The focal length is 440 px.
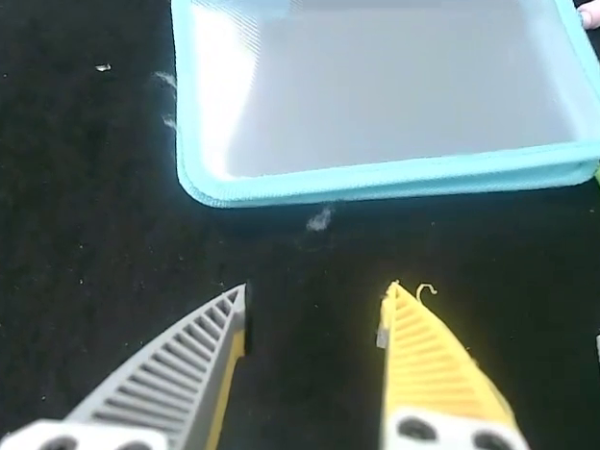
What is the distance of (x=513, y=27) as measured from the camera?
0.258 meters

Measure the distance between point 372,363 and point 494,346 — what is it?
0.053 meters

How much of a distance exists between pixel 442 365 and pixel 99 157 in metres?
0.192

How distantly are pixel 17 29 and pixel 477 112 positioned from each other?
0.266m

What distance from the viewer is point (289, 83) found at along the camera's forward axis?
0.239 meters

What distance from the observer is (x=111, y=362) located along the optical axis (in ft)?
0.597

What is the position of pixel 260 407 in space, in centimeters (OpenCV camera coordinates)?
(-1.6, 7.3, 17.7)

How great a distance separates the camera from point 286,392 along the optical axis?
7.05 inches

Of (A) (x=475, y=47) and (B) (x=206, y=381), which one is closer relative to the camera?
(B) (x=206, y=381)

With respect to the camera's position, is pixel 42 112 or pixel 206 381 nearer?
pixel 206 381

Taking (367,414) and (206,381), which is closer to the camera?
(206,381)

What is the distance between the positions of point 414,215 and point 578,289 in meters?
0.078

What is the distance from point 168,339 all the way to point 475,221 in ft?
0.527

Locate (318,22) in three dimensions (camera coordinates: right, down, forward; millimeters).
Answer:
(11, -119, 256)

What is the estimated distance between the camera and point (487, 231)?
208mm

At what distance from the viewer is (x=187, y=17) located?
24.4cm

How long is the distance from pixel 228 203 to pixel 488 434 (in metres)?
0.151

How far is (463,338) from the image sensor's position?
18.9 cm

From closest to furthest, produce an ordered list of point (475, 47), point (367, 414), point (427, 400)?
point (427, 400)
point (367, 414)
point (475, 47)

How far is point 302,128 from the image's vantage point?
0.228 meters

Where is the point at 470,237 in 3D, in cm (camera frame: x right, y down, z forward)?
(8.0, 0.6, 20.7)

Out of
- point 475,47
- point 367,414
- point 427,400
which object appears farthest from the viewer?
point 475,47

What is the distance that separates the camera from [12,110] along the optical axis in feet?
0.754
